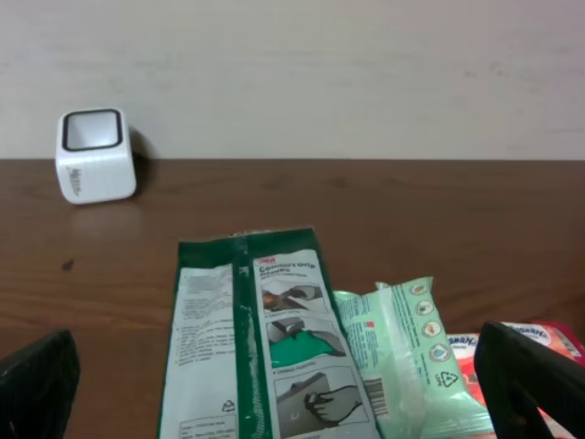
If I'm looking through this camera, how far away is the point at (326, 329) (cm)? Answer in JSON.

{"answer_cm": 28.4}

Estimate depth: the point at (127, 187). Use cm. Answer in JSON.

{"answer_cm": 48.6}

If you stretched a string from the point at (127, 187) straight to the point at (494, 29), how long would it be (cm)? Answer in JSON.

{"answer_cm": 51.8}

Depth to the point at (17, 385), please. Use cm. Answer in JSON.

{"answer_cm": 7.1}

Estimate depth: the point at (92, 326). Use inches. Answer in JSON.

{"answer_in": 12.3}

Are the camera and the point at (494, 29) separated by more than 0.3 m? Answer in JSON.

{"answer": true}

